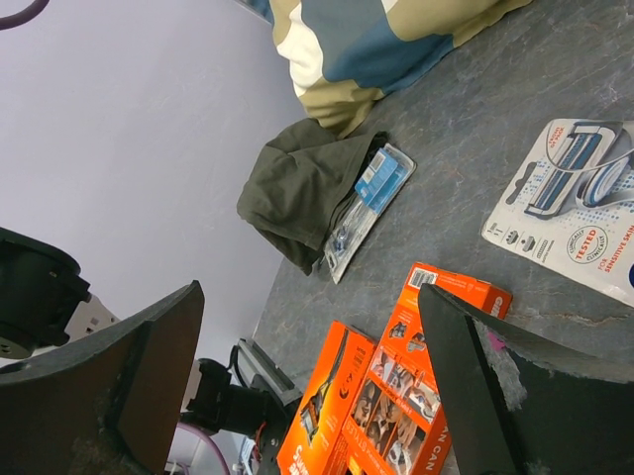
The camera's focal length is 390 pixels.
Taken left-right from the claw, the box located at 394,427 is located six centimetres to the right.
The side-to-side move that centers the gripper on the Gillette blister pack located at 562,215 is sixteen centimetres to the right.
